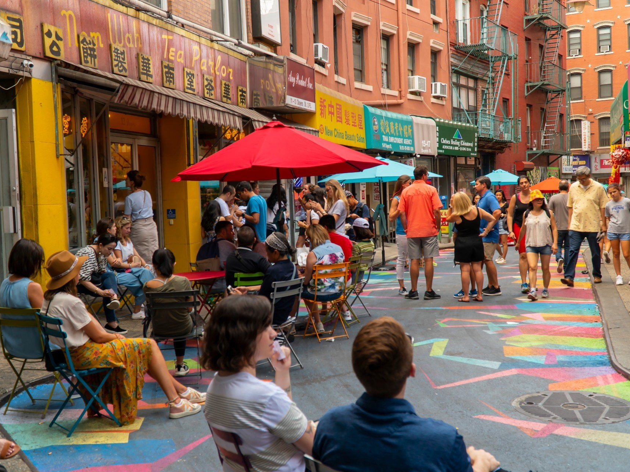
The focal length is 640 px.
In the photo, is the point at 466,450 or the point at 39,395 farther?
the point at 39,395

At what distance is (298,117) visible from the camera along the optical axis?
15.5 meters

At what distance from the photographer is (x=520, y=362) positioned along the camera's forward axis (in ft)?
20.8

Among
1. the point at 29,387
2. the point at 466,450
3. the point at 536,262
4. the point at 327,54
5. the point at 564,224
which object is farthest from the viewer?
the point at 327,54

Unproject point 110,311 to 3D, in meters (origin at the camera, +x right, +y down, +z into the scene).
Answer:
(-2.49, 0.92, 7.78)

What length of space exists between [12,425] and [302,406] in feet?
7.32

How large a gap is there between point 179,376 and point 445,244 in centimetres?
1628

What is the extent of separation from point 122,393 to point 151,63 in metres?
6.74

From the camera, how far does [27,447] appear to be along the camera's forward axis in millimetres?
4450

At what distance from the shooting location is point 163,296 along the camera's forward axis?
570 centimetres

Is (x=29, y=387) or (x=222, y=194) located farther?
(x=222, y=194)

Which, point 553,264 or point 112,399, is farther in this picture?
point 553,264

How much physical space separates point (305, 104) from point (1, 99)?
315 inches

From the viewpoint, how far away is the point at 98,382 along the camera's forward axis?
490cm

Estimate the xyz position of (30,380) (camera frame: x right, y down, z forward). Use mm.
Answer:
(-2613, 1329, 5875)

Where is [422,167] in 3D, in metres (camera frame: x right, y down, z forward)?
(1.69, -1.07, 10.02)

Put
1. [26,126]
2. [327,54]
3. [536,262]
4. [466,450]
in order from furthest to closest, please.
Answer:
[327,54] > [536,262] > [26,126] > [466,450]

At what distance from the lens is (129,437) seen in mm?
4646

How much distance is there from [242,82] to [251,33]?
1472 mm

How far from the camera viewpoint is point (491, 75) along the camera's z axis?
29.1 metres

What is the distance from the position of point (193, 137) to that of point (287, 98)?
2.69 m

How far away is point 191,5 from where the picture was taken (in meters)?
11.7

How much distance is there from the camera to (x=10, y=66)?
743cm
